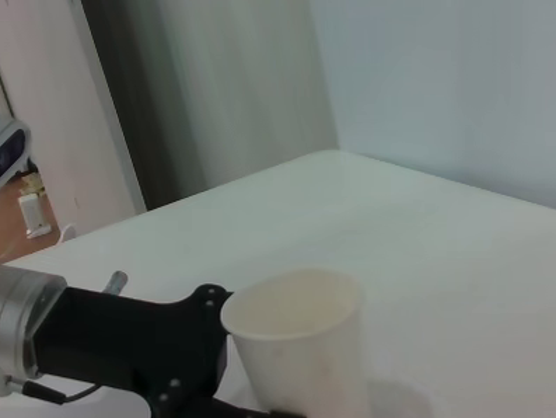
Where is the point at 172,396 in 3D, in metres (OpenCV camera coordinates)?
(-0.051, 0.090, 0.416)

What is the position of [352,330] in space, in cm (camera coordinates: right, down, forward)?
(3.6, 5.9, 41.6)

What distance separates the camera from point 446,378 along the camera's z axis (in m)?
0.477

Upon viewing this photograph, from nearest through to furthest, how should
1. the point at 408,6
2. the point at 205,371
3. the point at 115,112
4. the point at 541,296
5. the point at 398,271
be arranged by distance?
1. the point at 205,371
2. the point at 541,296
3. the point at 398,271
4. the point at 408,6
5. the point at 115,112

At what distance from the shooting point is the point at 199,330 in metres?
0.438

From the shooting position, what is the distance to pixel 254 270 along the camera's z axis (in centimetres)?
66.7

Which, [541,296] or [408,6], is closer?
[541,296]

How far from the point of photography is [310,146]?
122.7 cm

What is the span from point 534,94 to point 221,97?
871 mm

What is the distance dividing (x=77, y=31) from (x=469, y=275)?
4.376 feet

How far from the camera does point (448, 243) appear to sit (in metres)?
0.637

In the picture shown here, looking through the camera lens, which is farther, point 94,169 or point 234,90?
point 94,169

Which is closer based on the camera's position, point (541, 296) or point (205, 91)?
point (541, 296)

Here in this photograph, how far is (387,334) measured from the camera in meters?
0.534

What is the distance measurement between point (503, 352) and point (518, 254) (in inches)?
4.85

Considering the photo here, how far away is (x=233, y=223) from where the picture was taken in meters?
0.773

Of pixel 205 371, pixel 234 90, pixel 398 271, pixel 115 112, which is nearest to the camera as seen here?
pixel 205 371

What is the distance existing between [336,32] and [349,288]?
44.2 cm

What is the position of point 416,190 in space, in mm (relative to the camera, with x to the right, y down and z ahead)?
(123, -17, 750)

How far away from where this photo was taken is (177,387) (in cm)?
41.8

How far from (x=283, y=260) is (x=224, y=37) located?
75.0cm

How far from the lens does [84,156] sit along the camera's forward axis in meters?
1.999

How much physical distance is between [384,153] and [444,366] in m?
0.367
